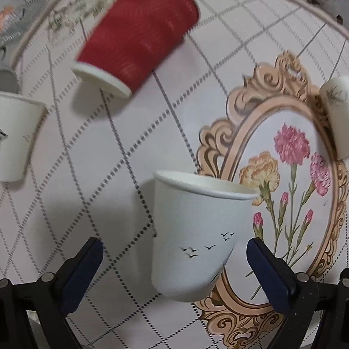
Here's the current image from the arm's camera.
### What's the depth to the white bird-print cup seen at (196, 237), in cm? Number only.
9.6

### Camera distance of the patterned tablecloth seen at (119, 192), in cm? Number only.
16.4

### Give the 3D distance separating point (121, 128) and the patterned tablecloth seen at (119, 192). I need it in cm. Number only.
6.1

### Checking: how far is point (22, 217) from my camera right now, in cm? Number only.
16.5

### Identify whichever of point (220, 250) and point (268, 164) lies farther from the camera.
point (268, 164)

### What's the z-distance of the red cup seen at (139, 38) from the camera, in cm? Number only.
11.4

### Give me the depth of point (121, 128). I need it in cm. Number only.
16.6

